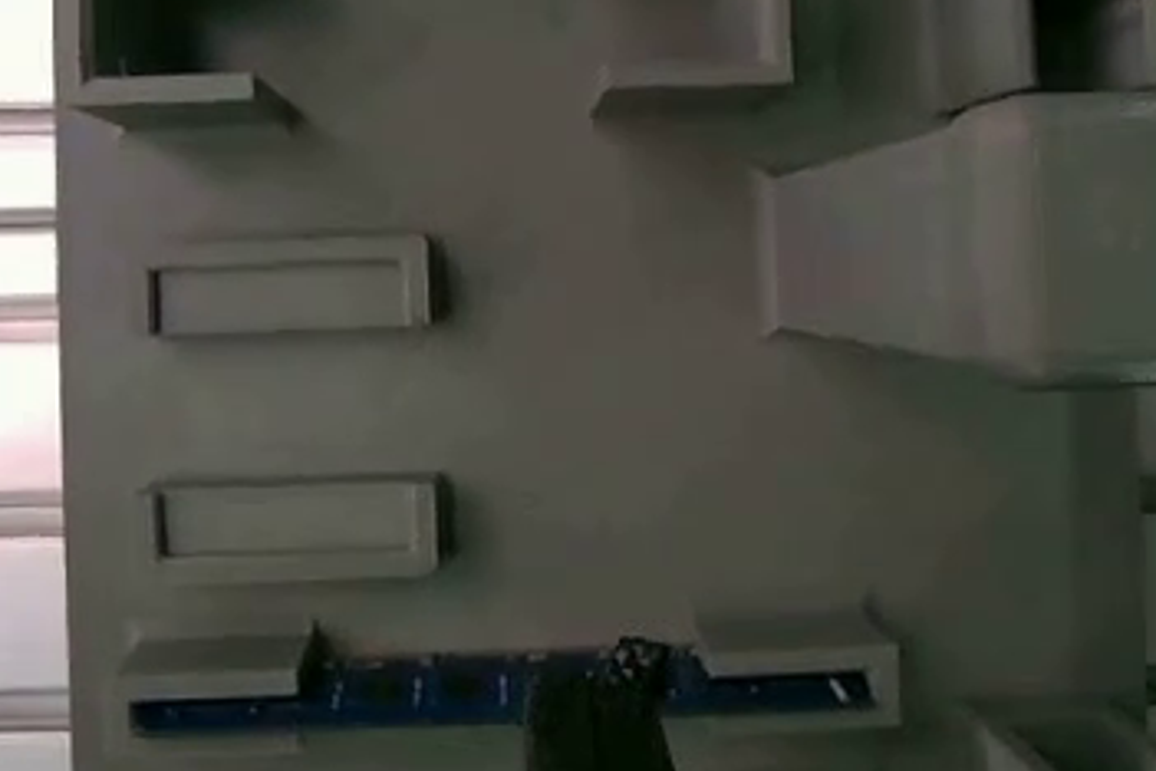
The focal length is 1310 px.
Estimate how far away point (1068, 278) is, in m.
0.125
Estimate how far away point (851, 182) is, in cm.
19.0
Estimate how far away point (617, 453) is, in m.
0.261
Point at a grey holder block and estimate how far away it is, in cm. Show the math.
Position in the image: (1058, 238)
Edges: (1012, 100), (1021, 384)
Size in pixels = √((1021 − 1012)² + (384 − 100)²) = 284 px
True size ≈ 2.8 cm
Depth = focal length × true size ÷ size in pixels = 1310 × 2.8 ÷ 284 = 12.9 cm
